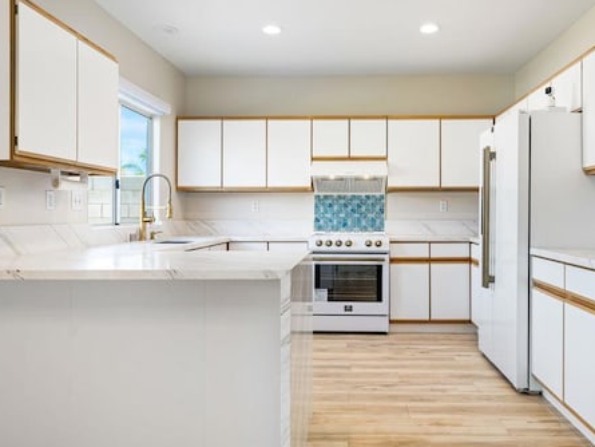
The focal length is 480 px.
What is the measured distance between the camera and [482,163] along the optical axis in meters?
3.45

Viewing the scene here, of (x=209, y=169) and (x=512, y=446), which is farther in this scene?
(x=209, y=169)

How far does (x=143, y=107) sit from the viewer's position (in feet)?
14.3

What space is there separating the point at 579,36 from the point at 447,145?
1.51 metres

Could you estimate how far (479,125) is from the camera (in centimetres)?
458

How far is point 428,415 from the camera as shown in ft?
8.49

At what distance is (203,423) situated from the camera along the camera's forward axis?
2.05 m

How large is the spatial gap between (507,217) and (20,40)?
276 centimetres

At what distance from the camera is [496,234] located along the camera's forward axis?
10.5 feet

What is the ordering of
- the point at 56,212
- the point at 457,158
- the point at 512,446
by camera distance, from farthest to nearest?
1. the point at 457,158
2. the point at 56,212
3. the point at 512,446

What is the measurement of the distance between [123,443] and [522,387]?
222cm

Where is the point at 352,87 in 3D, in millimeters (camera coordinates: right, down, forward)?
(587, -1434, 5056)

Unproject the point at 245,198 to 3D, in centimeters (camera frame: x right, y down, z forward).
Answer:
(-54, -27, 527)

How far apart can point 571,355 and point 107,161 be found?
2.77 metres

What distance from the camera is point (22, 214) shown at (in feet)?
8.87

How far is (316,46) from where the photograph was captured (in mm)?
4190

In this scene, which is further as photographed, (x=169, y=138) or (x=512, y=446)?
(x=169, y=138)

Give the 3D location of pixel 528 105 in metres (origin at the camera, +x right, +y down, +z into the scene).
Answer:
(1.79, -0.91, 3.56)

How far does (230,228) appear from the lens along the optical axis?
5265 millimetres

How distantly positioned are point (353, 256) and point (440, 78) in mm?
2120

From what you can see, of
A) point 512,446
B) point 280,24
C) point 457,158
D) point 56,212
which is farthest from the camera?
point 457,158

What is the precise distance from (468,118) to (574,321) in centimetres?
280

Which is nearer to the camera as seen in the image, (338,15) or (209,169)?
(338,15)
